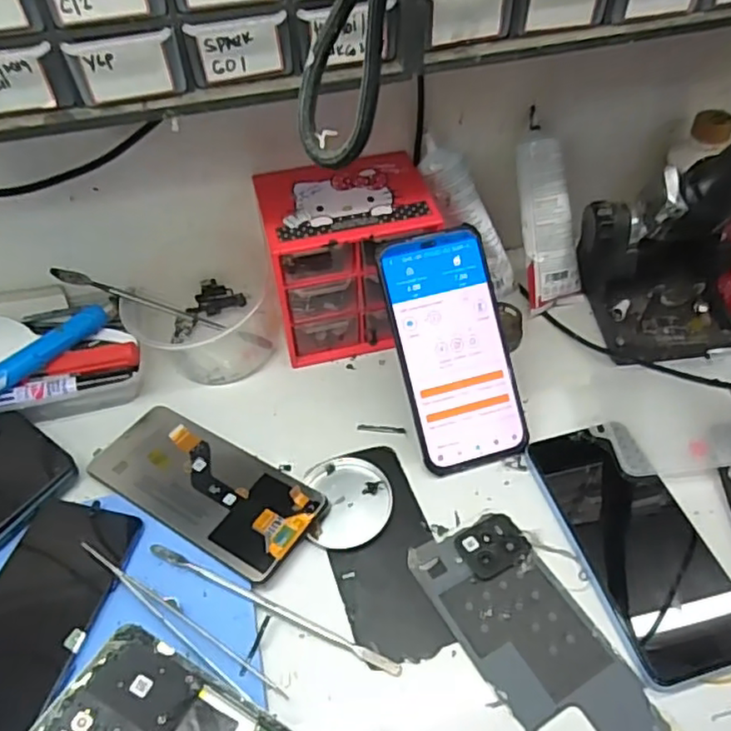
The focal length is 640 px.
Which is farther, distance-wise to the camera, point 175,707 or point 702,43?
point 702,43

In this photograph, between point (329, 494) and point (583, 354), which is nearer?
point (329, 494)

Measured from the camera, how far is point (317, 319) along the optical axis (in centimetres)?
49.7

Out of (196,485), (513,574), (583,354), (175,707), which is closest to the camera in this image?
(175,707)

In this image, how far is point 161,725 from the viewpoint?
0.301 m

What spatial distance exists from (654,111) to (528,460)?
1.119 feet

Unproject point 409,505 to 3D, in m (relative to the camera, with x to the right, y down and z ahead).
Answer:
(0.029, 0.094, 0.428)

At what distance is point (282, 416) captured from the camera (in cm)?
48.4

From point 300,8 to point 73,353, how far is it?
0.312 m

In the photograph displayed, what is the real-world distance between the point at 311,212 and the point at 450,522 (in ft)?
0.776

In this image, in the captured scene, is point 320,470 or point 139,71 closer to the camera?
point 139,71

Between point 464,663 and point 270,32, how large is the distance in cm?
35.3

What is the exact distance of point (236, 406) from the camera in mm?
489

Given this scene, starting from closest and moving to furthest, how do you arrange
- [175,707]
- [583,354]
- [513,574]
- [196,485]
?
[175,707] → [513,574] → [196,485] → [583,354]

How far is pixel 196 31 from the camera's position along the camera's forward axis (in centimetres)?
30.9

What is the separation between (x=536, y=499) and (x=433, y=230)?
0.198 m

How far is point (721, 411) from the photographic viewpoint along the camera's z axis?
0.449 m

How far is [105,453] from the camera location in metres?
0.457

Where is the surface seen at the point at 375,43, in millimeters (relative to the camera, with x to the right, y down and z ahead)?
(2, -76, 149)

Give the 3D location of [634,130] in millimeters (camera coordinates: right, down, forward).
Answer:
(237, -207, 561)

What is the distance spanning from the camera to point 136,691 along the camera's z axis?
30.6 centimetres

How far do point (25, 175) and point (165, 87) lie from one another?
0.178 m

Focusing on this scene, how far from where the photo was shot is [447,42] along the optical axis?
0.343m
